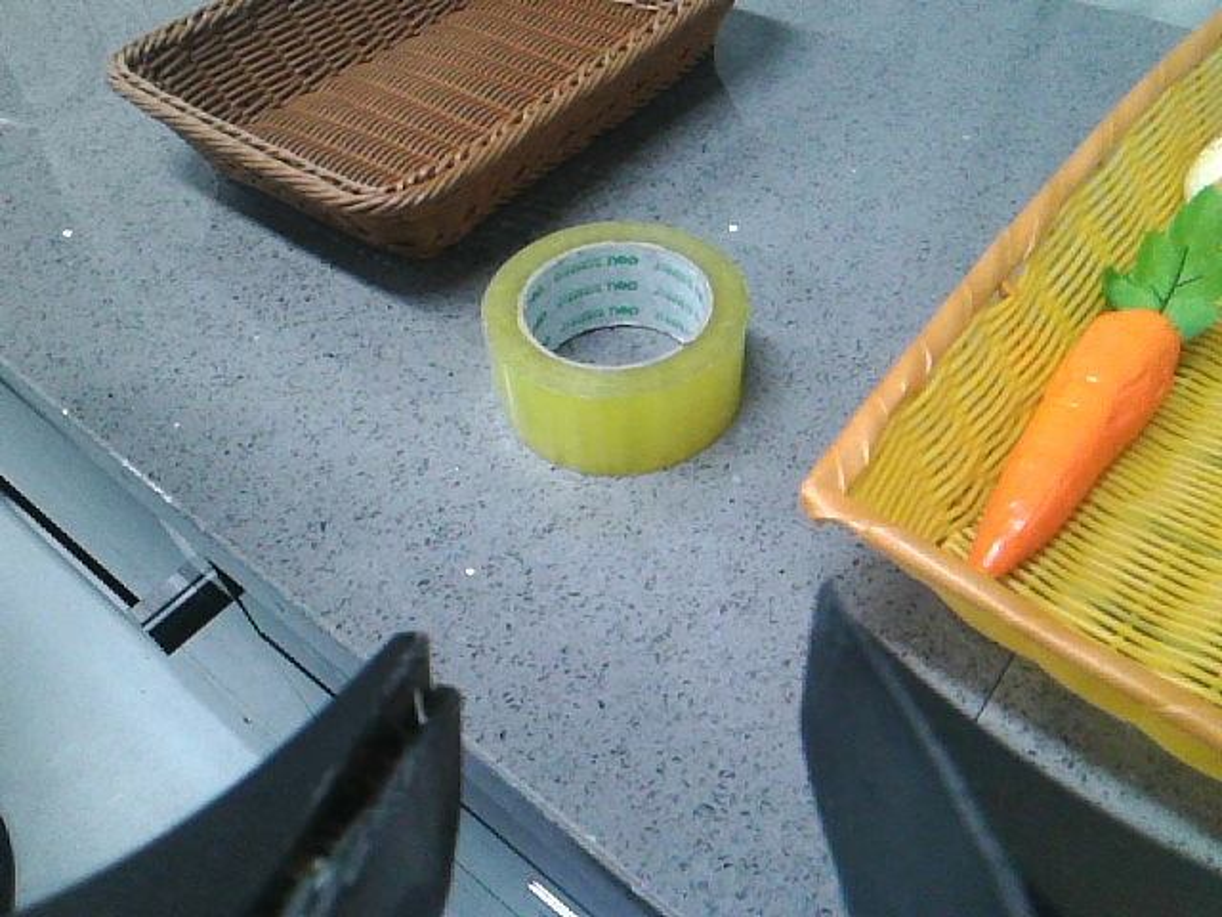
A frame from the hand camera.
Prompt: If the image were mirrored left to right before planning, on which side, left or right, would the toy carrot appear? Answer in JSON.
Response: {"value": "left"}

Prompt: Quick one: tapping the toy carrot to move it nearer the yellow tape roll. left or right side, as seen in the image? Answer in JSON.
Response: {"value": "right"}

